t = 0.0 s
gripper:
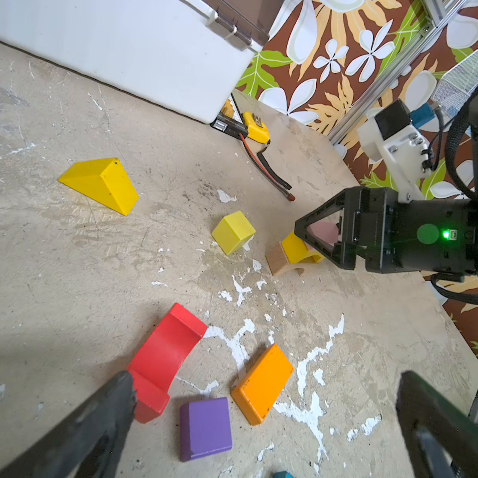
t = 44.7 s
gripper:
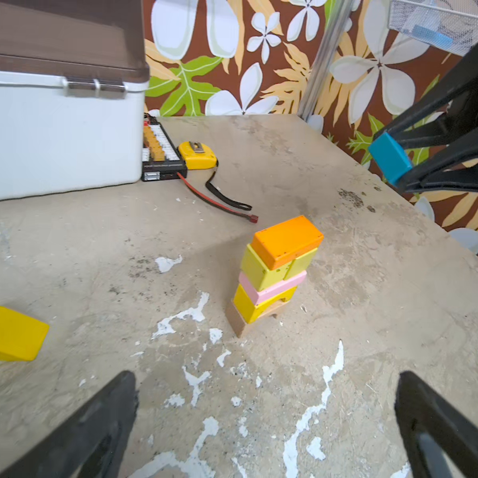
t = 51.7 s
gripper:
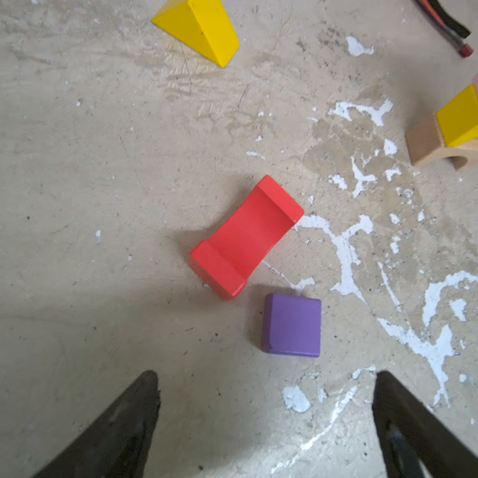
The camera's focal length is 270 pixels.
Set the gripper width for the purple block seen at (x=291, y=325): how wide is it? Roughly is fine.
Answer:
Approximately 3 centimetres.
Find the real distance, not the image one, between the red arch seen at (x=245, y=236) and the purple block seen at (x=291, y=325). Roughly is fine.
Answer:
Approximately 5 centimetres.
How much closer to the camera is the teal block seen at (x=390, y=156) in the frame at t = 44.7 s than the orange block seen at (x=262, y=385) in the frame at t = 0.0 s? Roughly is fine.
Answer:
5 centimetres.
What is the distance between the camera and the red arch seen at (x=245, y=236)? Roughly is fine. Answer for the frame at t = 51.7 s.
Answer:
Approximately 15 centimetres.
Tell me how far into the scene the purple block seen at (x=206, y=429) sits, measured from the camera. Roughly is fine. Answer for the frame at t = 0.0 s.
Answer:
Approximately 18 centimetres.
